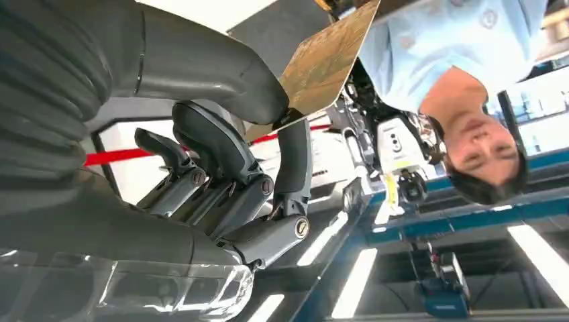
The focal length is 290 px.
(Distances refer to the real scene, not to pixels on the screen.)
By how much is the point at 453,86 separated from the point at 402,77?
12.8 centimetres

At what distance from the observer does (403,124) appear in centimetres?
189.7

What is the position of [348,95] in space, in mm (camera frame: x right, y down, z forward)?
(465, -494, 2117)

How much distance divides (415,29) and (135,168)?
3.532 meters

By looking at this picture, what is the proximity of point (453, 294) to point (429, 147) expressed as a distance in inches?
39.34

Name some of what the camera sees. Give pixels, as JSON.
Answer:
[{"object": "card", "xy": [328, 56]}]

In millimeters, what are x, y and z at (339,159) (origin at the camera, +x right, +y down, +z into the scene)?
(1502, -111, 8048)

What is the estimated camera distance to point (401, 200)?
2139 mm

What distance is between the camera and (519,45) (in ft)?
2.252

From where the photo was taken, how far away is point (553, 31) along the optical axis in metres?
2.224

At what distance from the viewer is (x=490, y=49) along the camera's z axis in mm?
696

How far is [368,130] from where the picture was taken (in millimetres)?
2066

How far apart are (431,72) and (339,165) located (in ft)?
24.281

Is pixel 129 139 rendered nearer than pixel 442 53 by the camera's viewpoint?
No

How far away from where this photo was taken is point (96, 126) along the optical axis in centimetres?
323.7

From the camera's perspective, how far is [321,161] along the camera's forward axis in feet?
27.079

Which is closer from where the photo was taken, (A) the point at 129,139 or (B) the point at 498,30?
(B) the point at 498,30
